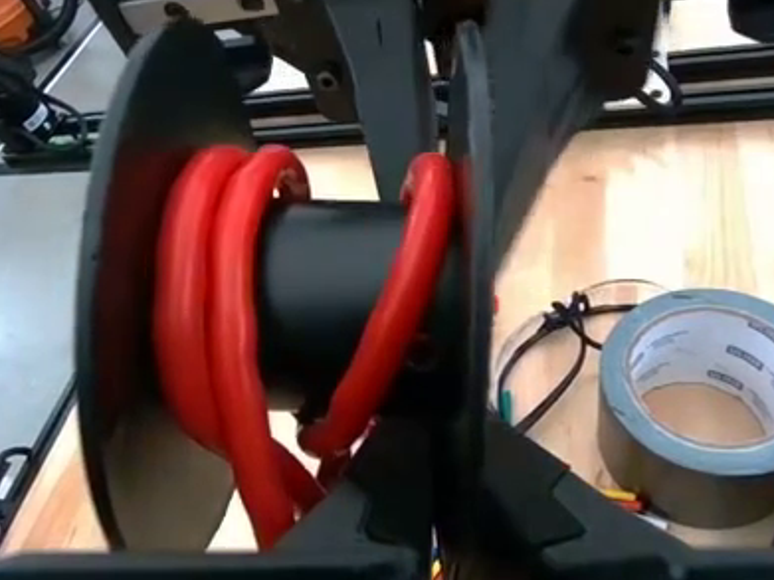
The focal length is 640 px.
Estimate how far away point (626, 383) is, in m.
0.323
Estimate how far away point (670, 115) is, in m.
0.518
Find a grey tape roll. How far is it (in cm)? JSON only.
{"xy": [709, 337], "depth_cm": 34.9}
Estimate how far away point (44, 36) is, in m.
2.868
